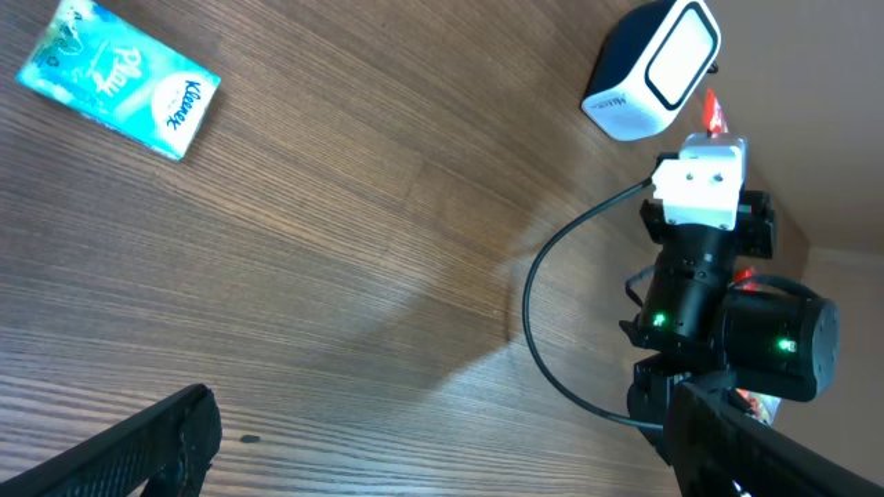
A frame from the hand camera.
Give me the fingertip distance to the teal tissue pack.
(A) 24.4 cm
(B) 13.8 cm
(A) 24.4 cm
